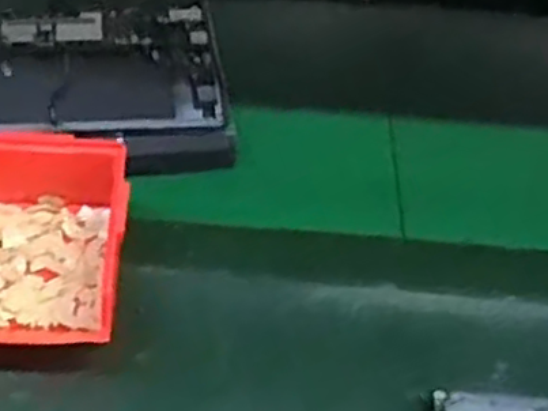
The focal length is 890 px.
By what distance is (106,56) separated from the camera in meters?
0.706

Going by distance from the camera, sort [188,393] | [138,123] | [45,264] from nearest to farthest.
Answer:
[188,393], [45,264], [138,123]

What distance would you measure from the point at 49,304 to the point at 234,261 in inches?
4.99

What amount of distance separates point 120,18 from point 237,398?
1.201 feet

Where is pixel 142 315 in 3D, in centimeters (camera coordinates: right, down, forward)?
(-8.5, 7.1, 56.9)

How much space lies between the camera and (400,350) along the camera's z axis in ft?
1.872

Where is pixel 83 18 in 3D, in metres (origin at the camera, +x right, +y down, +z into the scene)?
(-0.161, -0.159, 0.740)

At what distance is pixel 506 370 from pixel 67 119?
353mm

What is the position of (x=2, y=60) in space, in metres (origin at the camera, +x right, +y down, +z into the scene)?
(-0.217, -0.116, 0.691)

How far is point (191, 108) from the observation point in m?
0.672

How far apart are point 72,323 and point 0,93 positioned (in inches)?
8.28

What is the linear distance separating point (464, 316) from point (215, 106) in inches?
9.34

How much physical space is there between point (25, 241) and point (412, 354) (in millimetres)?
262

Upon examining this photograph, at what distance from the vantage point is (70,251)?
1.917ft

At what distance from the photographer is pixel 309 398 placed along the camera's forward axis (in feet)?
1.775

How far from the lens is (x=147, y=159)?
67.6 cm

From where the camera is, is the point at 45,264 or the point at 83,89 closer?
the point at 45,264

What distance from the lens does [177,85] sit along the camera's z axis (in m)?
0.688

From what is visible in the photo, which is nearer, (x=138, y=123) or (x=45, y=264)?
(x=45, y=264)

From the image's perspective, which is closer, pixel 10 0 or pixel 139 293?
pixel 139 293

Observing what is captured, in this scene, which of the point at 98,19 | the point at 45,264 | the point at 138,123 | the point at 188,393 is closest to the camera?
the point at 188,393

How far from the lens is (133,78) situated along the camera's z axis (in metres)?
0.694

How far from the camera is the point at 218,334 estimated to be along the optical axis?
551 mm
